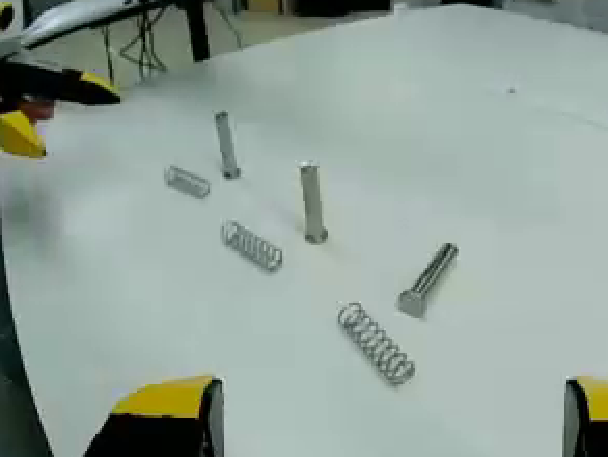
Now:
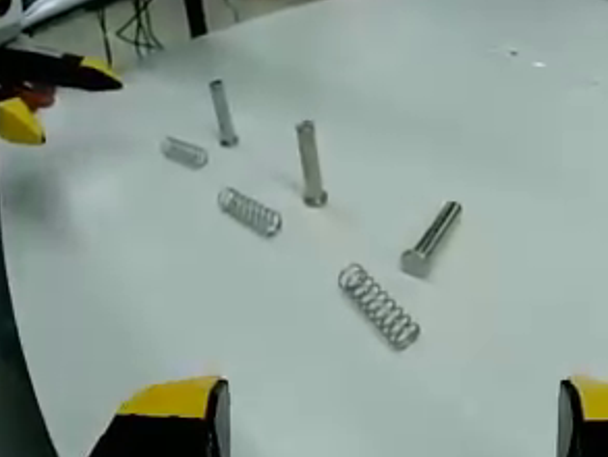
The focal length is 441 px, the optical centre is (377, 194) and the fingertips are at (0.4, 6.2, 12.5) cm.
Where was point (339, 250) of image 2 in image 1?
[338, 287]
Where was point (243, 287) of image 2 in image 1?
[244, 321]
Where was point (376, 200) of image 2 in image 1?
[376, 237]
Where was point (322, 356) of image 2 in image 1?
[321, 391]
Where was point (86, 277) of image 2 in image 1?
[88, 300]
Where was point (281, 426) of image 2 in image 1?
out of view
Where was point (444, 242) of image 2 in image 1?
[440, 282]
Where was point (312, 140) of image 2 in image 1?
[315, 180]
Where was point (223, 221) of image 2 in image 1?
[224, 253]
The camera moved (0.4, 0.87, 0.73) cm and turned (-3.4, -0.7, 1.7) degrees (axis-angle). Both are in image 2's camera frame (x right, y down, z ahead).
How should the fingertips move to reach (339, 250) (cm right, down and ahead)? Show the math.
In image 1: (338, 287)
Lens distortion: too large to triangulate
Depth ≈ 26.1 cm
Right of the camera = (x - centre x) × depth / focal length = (339 - 377) × 26.1 / 441 = -2.2 cm
Down from the camera = (y - centre y) × depth / focal length = (250 - 194) × 26.1 / 441 = 3.3 cm
Offset = (right, down, depth) - fingertips = (-2.2, 3.3, 26.1) - (0.4, 6.2, 12.5) = (-2.6, -2.9, 13.6) cm
Would the fingertips close on that exact spot? no
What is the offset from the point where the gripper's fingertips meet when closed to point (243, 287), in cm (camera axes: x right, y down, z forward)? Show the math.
In image 1: (244, 321)
Lens distortion: too large to triangulate
Depth ≈ 23.7 cm
Right of the camera ≈ -7.6 cm
Down from the camera ≈ 5.3 cm
Offset = (right, down, depth) - fingertips = (-7.6, 5.3, 23.7) - (0.4, 6.2, 12.5) = (-8.0, -0.9, 11.2) cm
Would the fingertips close on that exact spot? no
